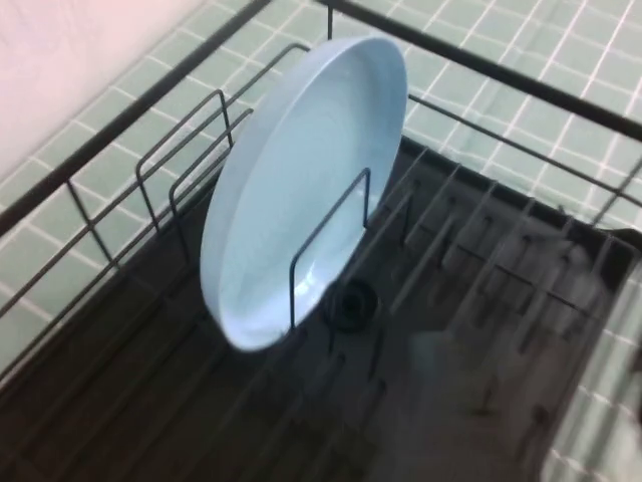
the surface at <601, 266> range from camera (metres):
0.44
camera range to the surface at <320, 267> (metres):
0.43
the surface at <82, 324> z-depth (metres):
0.42
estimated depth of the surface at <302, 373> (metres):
0.40
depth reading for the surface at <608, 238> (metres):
0.45
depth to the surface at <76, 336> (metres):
0.42
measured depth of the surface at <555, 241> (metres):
0.45
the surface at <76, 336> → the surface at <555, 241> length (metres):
0.35
